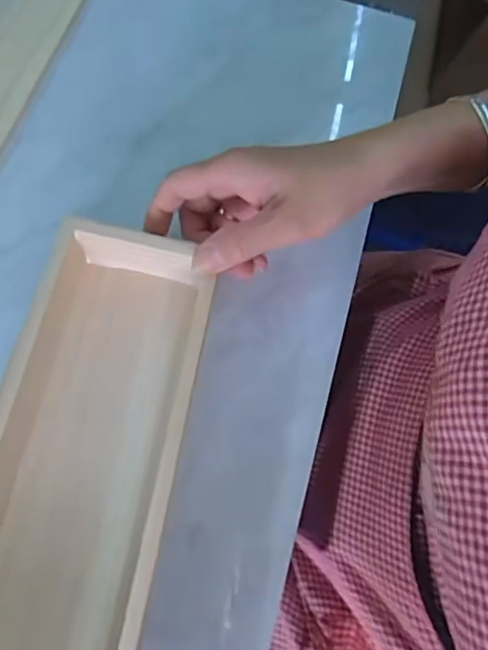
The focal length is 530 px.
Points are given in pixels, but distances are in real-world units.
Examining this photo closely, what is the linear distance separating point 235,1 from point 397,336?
1.059 feet

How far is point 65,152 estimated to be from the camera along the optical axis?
382mm

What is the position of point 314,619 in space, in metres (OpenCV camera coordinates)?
(0.044, 0.189, 0.413)

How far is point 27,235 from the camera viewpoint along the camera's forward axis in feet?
1.211

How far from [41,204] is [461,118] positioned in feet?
0.951

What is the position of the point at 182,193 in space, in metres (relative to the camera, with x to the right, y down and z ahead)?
(-0.039, -0.084, 0.321)

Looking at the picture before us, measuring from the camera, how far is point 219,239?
307mm

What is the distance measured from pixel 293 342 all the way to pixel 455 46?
632 mm

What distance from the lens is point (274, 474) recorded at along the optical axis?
13.93 inches

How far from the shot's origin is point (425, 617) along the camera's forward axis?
0.345m

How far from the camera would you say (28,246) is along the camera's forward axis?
36.7 cm

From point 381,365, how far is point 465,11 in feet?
1.885

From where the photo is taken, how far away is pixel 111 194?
0.392m

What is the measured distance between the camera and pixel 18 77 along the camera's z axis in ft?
1.295

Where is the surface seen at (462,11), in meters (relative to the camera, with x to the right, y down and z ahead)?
(0.301, -0.434, 0.685)

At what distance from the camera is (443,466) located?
0.740ft

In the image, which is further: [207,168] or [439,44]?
[439,44]

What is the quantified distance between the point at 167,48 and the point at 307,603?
436 mm

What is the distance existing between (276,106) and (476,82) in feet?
1.334
